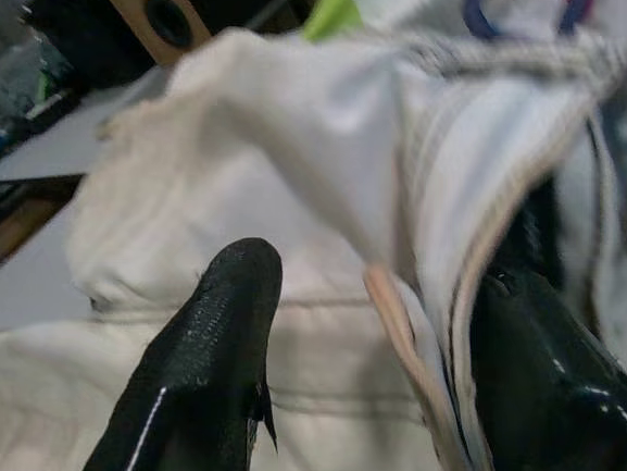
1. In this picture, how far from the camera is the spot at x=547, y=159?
3.0 in
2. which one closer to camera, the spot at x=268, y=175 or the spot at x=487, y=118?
the spot at x=487, y=118
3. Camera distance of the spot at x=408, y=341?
2.8 in
